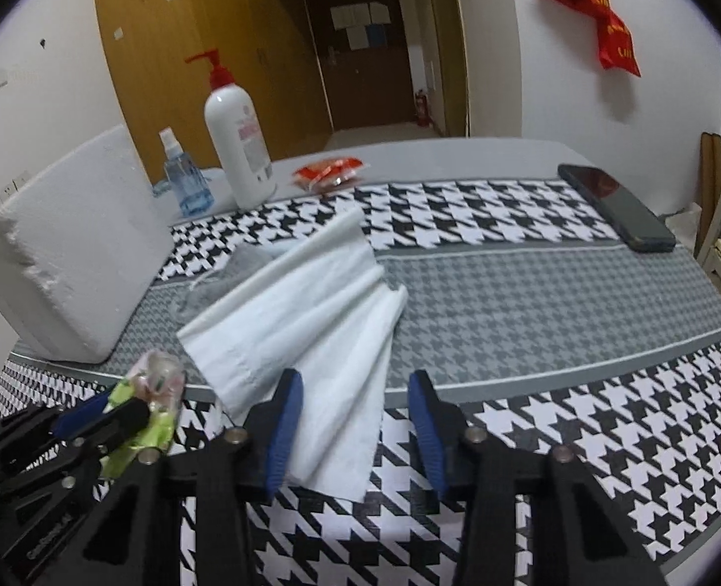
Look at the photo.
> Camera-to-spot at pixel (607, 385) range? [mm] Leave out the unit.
118
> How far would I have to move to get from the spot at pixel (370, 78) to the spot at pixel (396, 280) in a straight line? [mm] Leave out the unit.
3699
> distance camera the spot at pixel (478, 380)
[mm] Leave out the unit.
140
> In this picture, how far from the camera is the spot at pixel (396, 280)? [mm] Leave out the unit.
202
